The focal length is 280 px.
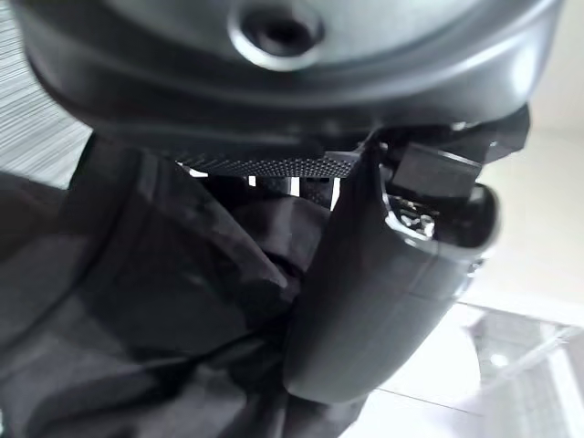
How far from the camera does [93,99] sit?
55 millimetres

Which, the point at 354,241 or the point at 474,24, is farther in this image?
the point at 354,241

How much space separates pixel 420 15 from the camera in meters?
0.043

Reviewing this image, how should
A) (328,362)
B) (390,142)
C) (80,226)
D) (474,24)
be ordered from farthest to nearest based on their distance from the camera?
(80,226) > (328,362) > (390,142) > (474,24)

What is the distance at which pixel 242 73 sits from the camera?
0.163ft

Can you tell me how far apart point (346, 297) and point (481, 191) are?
0.147ft

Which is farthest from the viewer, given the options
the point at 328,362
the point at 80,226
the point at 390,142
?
the point at 80,226

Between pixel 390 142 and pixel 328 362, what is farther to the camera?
pixel 328 362

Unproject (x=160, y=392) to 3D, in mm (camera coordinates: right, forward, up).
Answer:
(-54, 103, -61)

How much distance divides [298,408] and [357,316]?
0.193 ft

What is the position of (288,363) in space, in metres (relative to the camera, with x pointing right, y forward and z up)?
(-0.006, 0.103, -0.050)

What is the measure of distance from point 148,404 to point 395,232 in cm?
10.7

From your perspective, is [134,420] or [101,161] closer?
[134,420]

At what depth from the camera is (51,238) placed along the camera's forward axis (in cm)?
12.2

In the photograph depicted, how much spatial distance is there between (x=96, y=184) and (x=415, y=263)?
0.487 ft

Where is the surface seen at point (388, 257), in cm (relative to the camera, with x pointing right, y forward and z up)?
(2.0, 6.6, -0.7)

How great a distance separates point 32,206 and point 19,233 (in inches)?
0.61

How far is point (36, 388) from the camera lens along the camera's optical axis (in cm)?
9.1

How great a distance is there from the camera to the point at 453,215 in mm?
69

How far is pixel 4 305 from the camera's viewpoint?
9.9cm

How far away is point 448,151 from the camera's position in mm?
62

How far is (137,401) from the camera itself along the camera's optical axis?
101 millimetres

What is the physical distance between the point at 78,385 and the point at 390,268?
11.5 centimetres
